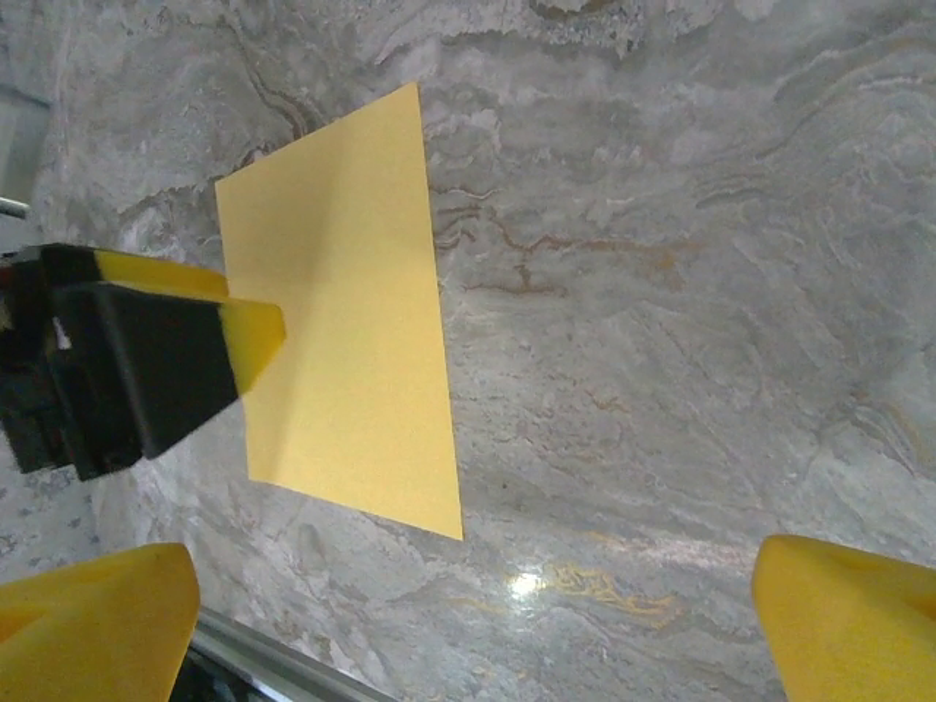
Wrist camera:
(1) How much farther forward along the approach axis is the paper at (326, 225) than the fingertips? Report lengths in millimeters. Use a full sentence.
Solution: Moving straight along its axis, the tool tip reaches the level of the paper at (326, 225) after 211 mm.
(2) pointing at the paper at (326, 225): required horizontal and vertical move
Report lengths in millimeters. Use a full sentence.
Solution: Lining the jaws up with the paper at (326, 225) requires a translation of 71 mm to the left and 8 mm up.
